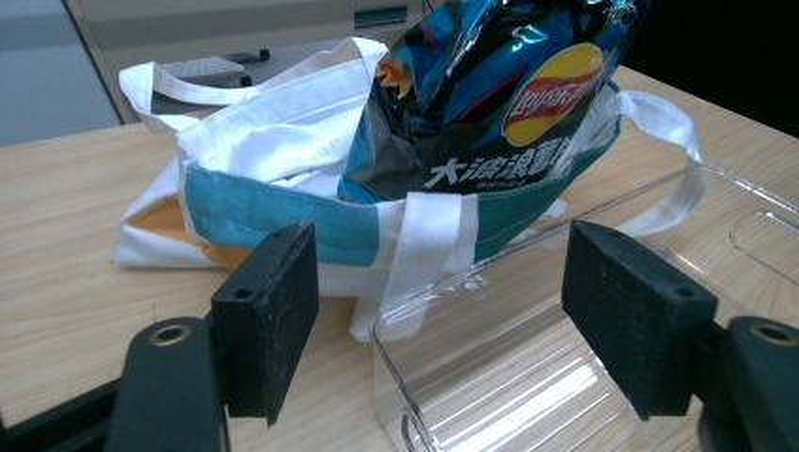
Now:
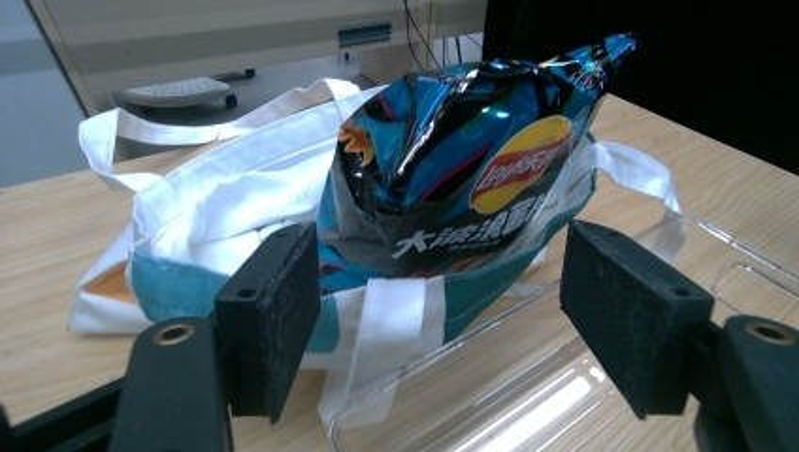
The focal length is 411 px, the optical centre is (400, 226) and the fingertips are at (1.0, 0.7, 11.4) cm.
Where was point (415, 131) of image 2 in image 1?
[458, 48]
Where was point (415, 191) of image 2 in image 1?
[453, 111]
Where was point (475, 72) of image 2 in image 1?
out of view
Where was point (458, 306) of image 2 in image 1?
[489, 227]
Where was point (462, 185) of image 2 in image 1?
[496, 110]
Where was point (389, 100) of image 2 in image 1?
[430, 26]
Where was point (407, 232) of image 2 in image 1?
[442, 158]
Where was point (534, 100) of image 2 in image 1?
[569, 25]
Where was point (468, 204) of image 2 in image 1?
[500, 131]
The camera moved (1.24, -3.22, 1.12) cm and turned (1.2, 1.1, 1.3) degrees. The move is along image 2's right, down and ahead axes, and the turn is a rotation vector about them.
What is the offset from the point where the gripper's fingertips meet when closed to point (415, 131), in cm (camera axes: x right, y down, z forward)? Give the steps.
Same point in image 1: (458, 48)
Lens distortion: small
With the camera's turn undone = (458, 48) rotated by (-1.2, -1.1, -1.3) degrees = (446, 57)
Shift in y = 57 − 131 = -74 px
Pixels from centre = 57 − 226 = -169 px
Depth = (focal length × move down − pixels from centre × move ahead) / shift = (411 × (-3.22) − (-169) × 1.12) / (-74) = (-1323.42 − (-189.28)) / (-74) = -1134.14 / (-74) = 15.3 cm
Right of the camera = (x − centre x) × depth / focal length = (415 − 400) × 15.3 / 411 = 0.6 cm
Down from the camera = (y − centre y) × depth / focal length = (131 − 226) × 15.3 / 411 = -3.5 cm
From the fingertips = (right, down, depth) − fingertips = (0.6, -3.5, 15.3) − (1.0, 0.7, 11.4) = (-0.4, -4.2, 3.9) cm
Between the fingers? no
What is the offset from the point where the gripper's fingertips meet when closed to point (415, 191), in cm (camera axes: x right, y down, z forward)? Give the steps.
Same point in image 1: (453, 111)
Lens distortion: small
With the camera's turn undone = (453, 111) rotated by (-1.2, -1.1, -1.3) degrees = (442, 119)
Shift in y = 119 − 191 = -72 px
Pixels from centre = 119 − 226 = -107 px
Depth = (focal length × move down − pixels from centre × move ahead) / shift = (411 × (-3.22) − (-107) × 1.12) / (-72) = (-1323.42 − (-119.84)) / (-72) = -1203.58 / (-72) = 16.7 cm
Right of the camera = (x − centre x) × depth / focal length = (415 − 400) × 16.7 / 411 = 0.6 cm
Down from the camera = (y − centre y) × depth / focal length = (191 − 226) × 16.7 / 411 = -1.4 cm
From the fingertips = (right, down, depth) − fingertips = (0.6, -1.4, 16.7) − (1.0, 0.7, 11.4) = (-0.4, -2.1, 5.3) cm
Between the fingers? no
